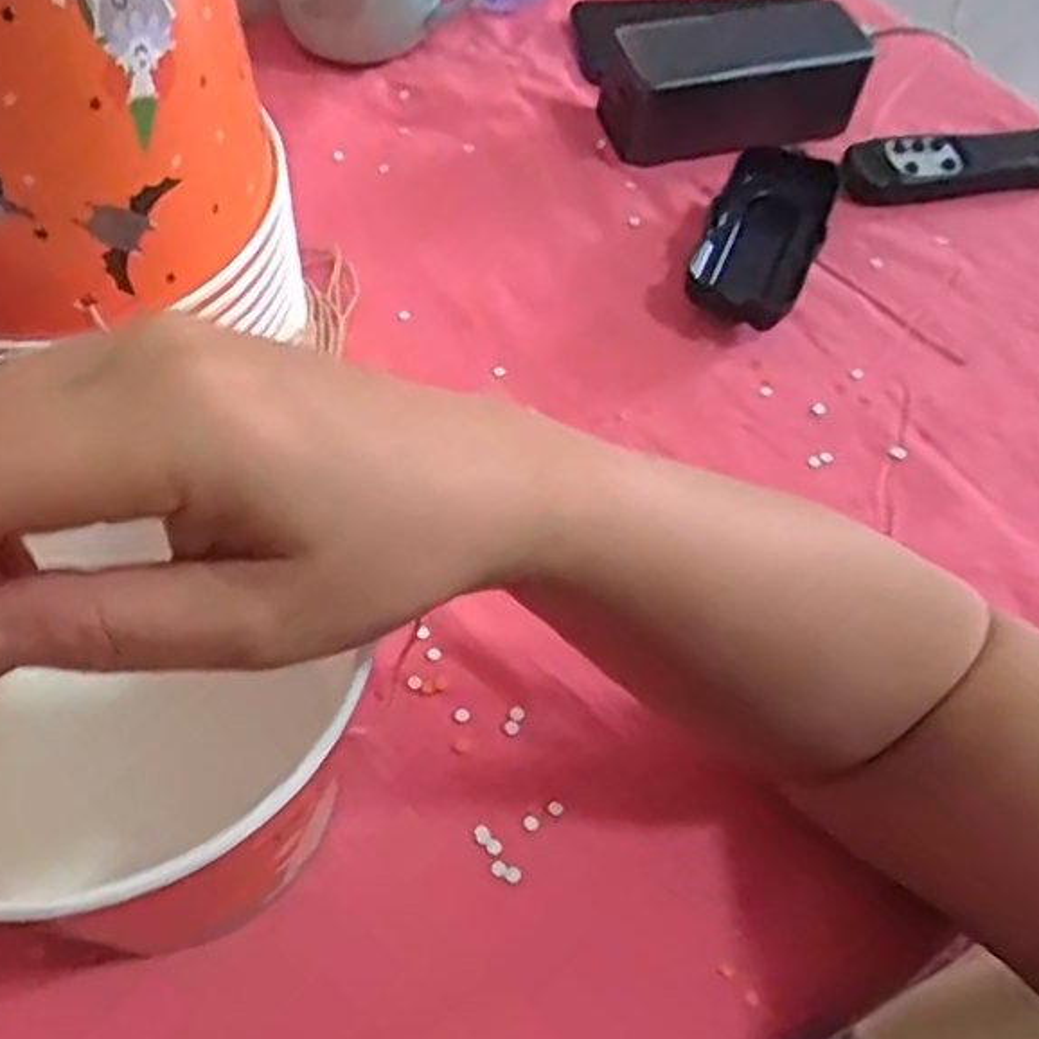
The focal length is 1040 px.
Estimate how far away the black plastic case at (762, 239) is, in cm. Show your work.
Edges: (799, 150), (730, 323)
Physical size: about 9.0 cm
Apparent size = sqrt((799 - 730)^2 + (323 - 150)^2) = 186 px
Distance = focal length * physical size / apparent size = 1040 * 9.0 / 186 = 50.3 cm
